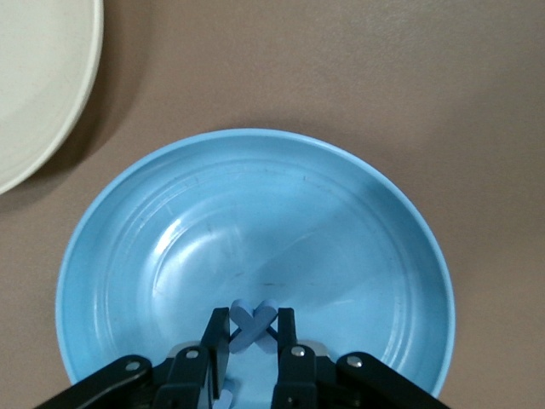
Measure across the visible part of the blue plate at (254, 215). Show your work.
Actual span ≈ 18.1 cm
Edge pixels: (66, 251), (445, 265)
Apparent span = √((445 - 66)² + (265 - 251)²) = 379 px
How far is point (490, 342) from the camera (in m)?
0.19
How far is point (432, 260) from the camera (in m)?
0.16
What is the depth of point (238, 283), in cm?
18.4
